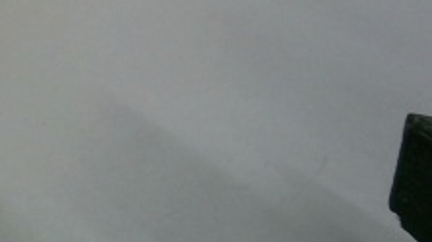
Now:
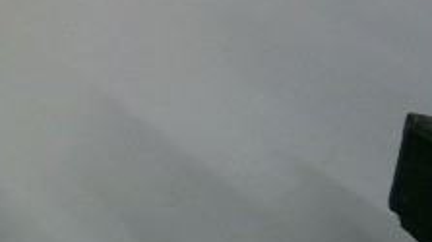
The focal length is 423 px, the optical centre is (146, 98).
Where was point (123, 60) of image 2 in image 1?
[120, 75]
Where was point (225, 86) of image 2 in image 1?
[220, 98]
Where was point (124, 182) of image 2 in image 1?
[123, 194]
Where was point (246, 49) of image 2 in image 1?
[240, 62]
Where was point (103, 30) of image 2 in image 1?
[101, 45]
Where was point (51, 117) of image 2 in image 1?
[51, 130]
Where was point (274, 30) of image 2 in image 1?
[266, 43]
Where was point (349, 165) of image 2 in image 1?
[341, 174]
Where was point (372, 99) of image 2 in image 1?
[362, 109]
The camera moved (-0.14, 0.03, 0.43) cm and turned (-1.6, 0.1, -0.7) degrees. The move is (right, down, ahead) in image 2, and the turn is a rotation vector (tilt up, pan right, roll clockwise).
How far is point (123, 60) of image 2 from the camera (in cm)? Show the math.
Same point in image 1: (120, 75)
Lens distortion: small
Corrected for the turn = (120, 75) rotated by (1.6, -0.1, 0.7) degrees = (120, 63)
Disparity in x = 120 - 123 = -3 px, too small to triangulate
Estimated depth ≈ 15.2 cm
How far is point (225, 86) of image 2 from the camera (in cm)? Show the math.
Same point in image 1: (220, 98)
Lens distortion: small
Corrected for the turn = (220, 98) rotated by (1.6, -0.1, 0.7) degrees = (219, 87)
Disparity in x = 219 - 225 = -6 px, too small to triangulate
Estimated depth ≈ 14.0 cm
